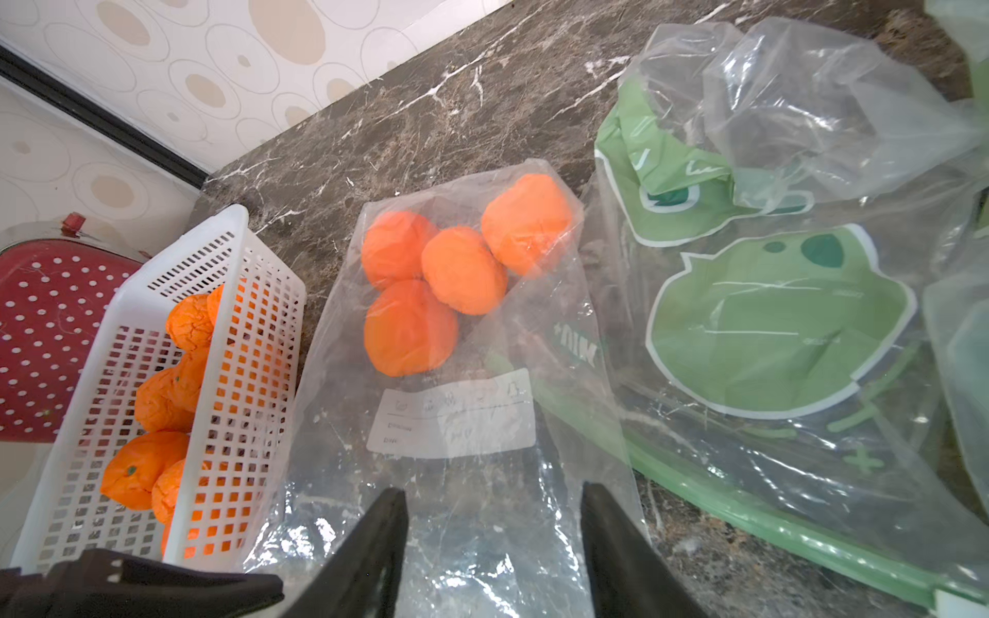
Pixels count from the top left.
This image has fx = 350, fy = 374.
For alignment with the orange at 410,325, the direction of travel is left.
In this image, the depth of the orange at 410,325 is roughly twenty-seven centimetres.
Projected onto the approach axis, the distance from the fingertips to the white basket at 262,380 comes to twenty centimetres.
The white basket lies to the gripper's left.
